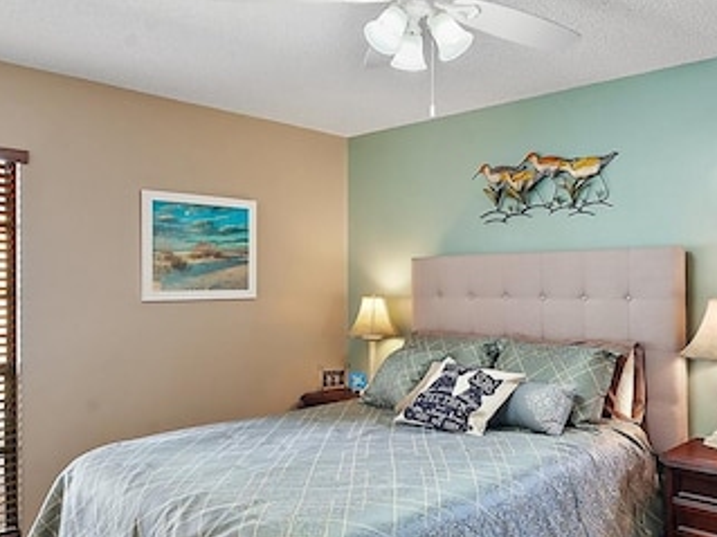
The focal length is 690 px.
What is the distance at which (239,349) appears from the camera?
14.6 ft

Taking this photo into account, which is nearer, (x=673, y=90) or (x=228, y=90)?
(x=673, y=90)

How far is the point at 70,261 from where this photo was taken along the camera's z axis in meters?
3.80

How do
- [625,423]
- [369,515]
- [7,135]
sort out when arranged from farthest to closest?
[7,135], [625,423], [369,515]

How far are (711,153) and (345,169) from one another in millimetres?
2645

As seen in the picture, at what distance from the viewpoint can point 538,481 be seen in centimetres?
237

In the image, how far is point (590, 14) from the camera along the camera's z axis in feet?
9.01

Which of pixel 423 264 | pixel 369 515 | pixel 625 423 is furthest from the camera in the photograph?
pixel 423 264

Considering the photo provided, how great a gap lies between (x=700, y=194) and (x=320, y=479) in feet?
7.45

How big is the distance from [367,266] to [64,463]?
223cm

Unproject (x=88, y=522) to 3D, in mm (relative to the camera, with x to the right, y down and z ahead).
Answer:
(-924, 890, 2507)

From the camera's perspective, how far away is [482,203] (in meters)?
4.20

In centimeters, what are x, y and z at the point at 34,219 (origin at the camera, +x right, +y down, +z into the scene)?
(-159, -24, 369)

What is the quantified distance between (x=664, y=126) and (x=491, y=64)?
93 cm

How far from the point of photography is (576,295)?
3.54 meters

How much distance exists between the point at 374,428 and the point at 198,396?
1546 mm

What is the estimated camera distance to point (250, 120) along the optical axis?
454cm

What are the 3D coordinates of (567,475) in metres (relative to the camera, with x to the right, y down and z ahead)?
(0.80, 0.78, 2.50)

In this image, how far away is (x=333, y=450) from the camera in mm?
2691

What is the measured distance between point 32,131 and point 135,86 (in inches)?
22.7

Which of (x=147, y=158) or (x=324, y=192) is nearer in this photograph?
(x=147, y=158)

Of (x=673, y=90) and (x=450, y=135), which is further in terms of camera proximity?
(x=450, y=135)

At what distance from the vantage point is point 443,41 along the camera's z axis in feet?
7.28
